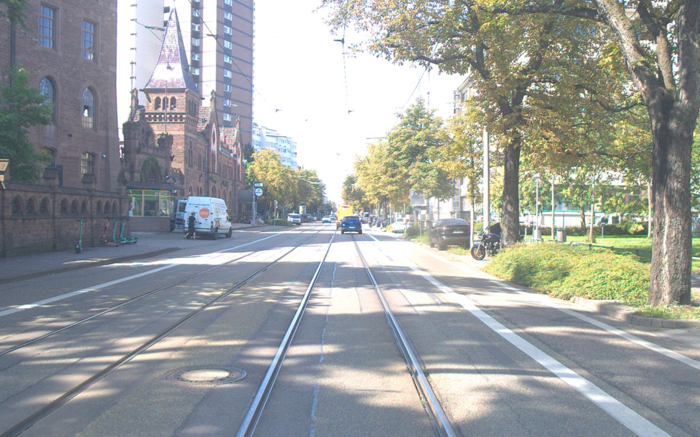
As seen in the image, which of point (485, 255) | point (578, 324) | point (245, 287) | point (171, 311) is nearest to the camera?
point (578, 324)

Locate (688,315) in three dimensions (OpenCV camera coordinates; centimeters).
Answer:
(525, 144, 1009)

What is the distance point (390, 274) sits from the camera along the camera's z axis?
55.3 ft

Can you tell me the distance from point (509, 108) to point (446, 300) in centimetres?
1197

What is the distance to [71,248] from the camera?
81.4ft

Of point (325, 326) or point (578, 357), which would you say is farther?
point (325, 326)

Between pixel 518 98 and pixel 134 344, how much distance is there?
17484 millimetres

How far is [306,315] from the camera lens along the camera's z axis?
10001mm

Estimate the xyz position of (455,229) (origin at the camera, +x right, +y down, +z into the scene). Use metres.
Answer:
(5.31, 0.51, 32.86)

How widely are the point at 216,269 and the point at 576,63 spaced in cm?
1230

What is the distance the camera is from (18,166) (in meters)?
24.0

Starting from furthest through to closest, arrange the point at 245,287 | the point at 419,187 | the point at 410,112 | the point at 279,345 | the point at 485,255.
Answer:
the point at 410,112 > the point at 419,187 > the point at 485,255 > the point at 245,287 > the point at 279,345

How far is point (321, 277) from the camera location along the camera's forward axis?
1615cm

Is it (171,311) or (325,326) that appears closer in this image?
(325,326)

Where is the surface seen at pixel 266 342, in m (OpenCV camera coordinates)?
(-0.99, 1.40, 7.79)

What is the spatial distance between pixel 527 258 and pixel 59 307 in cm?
1161

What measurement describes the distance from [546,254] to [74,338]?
40.5ft

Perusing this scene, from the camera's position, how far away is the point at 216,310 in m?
10.2

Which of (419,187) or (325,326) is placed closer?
(325,326)

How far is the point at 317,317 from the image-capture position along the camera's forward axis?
972 centimetres

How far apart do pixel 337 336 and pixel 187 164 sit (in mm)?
54034

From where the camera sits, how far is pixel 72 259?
2044 centimetres

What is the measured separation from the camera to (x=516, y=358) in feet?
22.5
